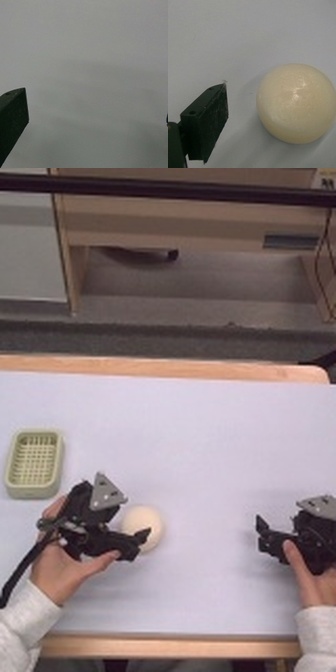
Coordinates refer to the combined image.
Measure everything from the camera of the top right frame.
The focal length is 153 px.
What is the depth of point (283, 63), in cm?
17.9
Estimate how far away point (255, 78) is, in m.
0.168
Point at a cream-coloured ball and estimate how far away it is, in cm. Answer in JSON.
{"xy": [296, 101], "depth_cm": 11.7}
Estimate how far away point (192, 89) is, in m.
0.161
